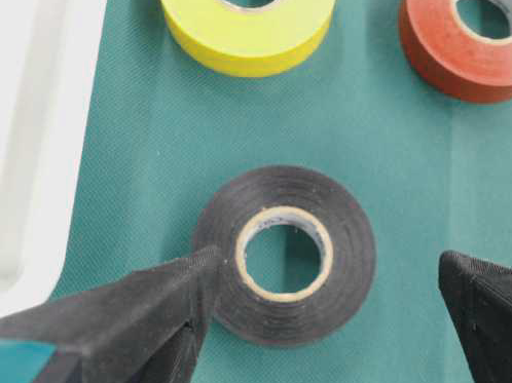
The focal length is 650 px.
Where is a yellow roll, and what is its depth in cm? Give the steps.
Position in the image: (241, 41)
Edge pixels: (174, 35), (323, 35)
Size in pixels = 323 - 174 = 149 px
Physical size ≈ 6.1 cm
Distance = focal length * physical size / size in pixels = 650 * 6.1 / 149 = 26.6 cm
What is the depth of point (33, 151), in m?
0.256
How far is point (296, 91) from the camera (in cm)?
27.7
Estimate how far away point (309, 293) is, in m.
0.240
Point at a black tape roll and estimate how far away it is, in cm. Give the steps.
Position in the image: (272, 195)
Edge pixels: (261, 169), (314, 339)
Size in pixels = sqrt((314 - 261)^2 + (339 - 169)^2) = 178 px
Physical size ≈ 6.7 cm
Distance = focal length * physical size / size in pixels = 650 * 6.7 / 178 = 24.5 cm
